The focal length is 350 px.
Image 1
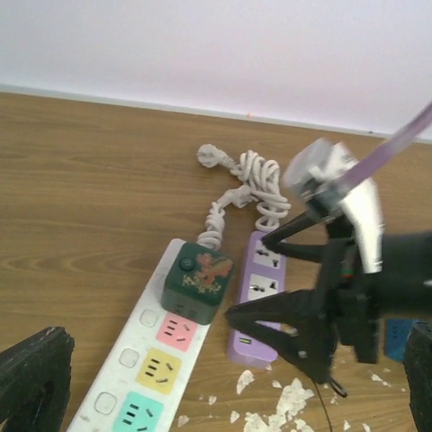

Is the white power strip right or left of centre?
left
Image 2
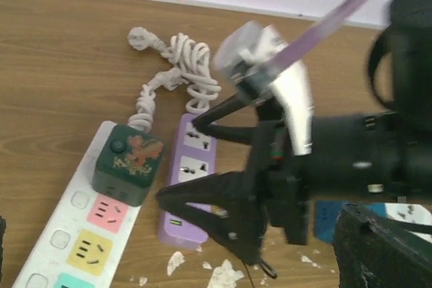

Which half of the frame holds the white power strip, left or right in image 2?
left
